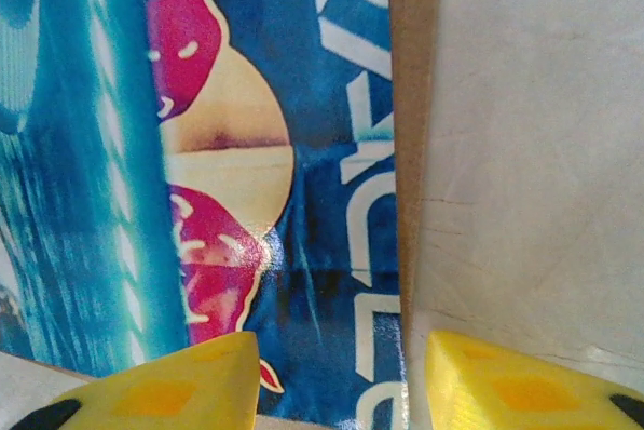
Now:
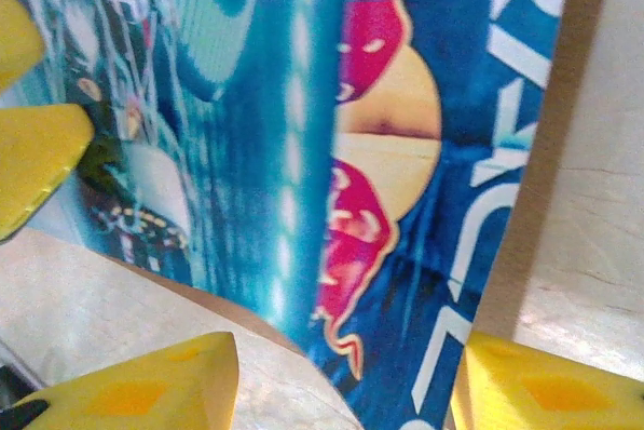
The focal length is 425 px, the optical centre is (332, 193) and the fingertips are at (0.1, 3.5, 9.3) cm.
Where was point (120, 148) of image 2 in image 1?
out of view
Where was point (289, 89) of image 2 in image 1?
[99, 109]
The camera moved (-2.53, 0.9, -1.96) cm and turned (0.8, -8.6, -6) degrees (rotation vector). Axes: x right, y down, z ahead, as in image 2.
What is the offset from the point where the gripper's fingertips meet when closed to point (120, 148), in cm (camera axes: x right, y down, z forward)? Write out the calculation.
Match in image 1: out of view, so can't triangulate
Estimated depth ≈ 18.3 cm
Right of the camera = (x - centre x) × depth / focal length = (120 - 332) × 18.3 / 425 = -9.1 cm
Down from the camera = (y - centre y) × depth / focal length = (148 - 193) × 18.3 / 425 = -1.9 cm
From the fingertips = (right, down, depth) - fingertips = (-9.1, -1.9, 18.3) - (0.1, 3.5, 9.3) = (-9.2, -5.4, 9.0) cm
Between the fingers? no
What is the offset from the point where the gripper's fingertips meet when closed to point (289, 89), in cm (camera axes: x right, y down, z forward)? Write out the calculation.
Match in image 1: (99, 109)
Lens distortion: small
Without the rotation = (99, 109) rotated by (-0.8, 8.6, 6) degrees = (185, 101)
Disparity in x = 185 - 289 = -104 px
Pixels from centre = 185 - 332 = -147 px
Depth = (focal length × move right - pixels from centre × move ahead) / disparity = (425 × (-2.53) - (-147) × (-1.96)) / (-104) = (-1075.25 - 288.12) / (-104) = -1363.37 / (-104) = 13.1 cm
Right of the camera = (x - centre x) × depth / focal length = (289 - 332) × 13.1 / 425 = -1.3 cm
Down from the camera = (y - centre y) × depth / focal length = (89 - 193) × 13.1 / 425 = -3.2 cm
From the fingertips = (right, down, depth) - fingertips = (-1.3, -3.2, 13.1) - (0.1, 3.5, 9.3) = (-1.4, -6.7, 3.8) cm
Between the fingers? no
